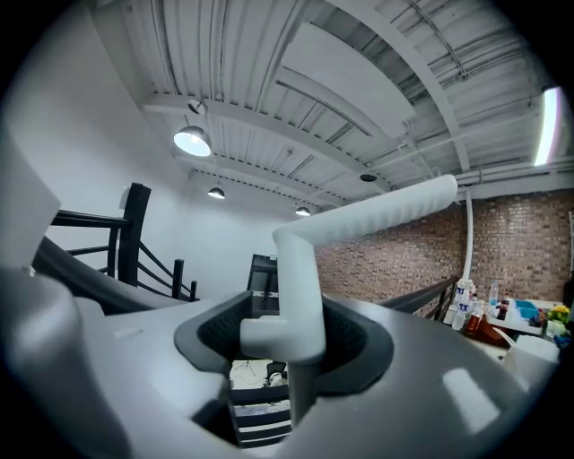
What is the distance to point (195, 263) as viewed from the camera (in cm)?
467.5

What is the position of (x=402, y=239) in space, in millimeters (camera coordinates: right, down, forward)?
(2743, 317, 2540)

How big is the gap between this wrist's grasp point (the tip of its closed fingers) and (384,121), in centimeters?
205.9

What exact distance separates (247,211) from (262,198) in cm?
81.6

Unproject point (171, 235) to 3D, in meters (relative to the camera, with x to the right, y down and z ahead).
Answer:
(-4.093, 0.338, 4.152)

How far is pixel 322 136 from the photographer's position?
2.113 meters

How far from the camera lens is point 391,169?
2.369m

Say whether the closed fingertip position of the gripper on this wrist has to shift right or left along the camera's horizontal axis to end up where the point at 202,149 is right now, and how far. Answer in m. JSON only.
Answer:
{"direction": "left", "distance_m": 1.065}

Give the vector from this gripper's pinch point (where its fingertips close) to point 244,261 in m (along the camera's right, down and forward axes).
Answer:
(-1.603, 1.401, 5.277)

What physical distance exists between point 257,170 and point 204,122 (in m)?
1.916

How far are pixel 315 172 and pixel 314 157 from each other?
0.666m

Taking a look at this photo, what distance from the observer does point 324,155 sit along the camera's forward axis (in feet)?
7.225

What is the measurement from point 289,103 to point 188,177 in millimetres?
4712

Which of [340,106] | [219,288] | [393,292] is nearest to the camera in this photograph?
[340,106]

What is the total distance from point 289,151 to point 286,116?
0.928 m

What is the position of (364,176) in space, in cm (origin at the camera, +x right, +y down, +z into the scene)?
(141.0, -87.0, 207.7)

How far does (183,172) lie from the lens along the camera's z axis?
3.991 metres

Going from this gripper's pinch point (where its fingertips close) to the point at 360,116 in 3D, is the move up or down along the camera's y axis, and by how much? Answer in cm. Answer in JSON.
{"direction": "up", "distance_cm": 138.2}

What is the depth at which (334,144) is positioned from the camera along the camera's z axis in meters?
2.231

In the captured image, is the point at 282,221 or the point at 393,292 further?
the point at 282,221

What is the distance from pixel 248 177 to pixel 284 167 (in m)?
1.707

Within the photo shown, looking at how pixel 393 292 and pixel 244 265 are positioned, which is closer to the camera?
pixel 393 292

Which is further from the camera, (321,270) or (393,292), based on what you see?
(321,270)

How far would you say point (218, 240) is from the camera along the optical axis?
5.003 m

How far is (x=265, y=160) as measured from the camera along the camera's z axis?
3.352m

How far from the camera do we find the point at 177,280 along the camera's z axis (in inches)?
83.67

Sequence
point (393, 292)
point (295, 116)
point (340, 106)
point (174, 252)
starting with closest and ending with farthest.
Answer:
point (340, 106) < point (295, 116) < point (393, 292) < point (174, 252)
